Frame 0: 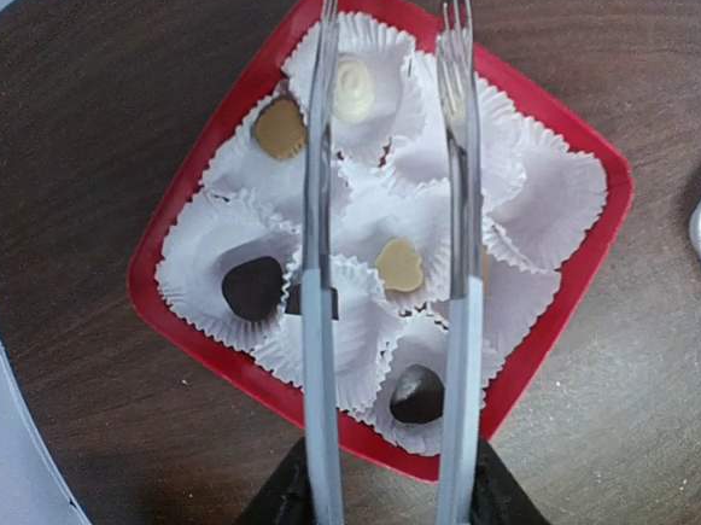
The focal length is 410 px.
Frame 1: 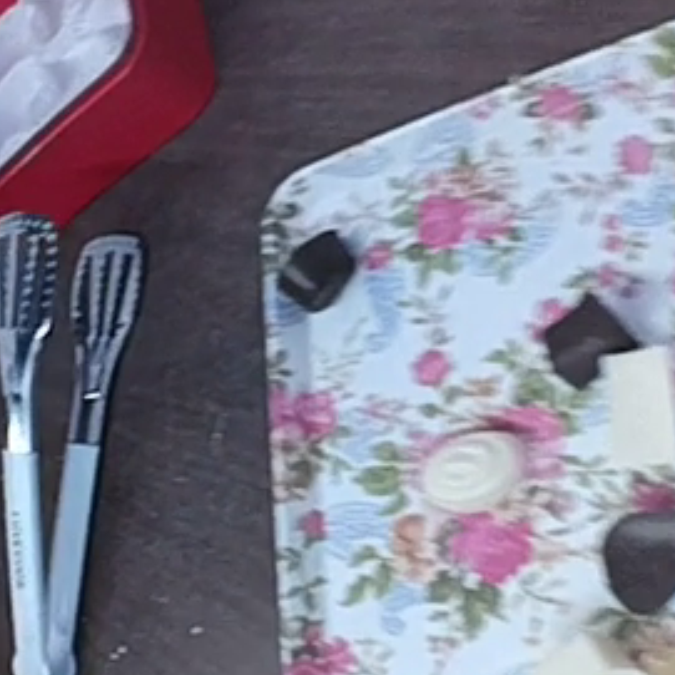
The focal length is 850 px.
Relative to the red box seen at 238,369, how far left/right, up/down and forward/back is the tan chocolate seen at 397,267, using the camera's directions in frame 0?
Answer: right by 7.4 centimeters / up by 4.7 centimeters / forward by 3.1 centimeters
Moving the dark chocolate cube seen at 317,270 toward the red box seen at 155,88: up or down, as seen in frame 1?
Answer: up
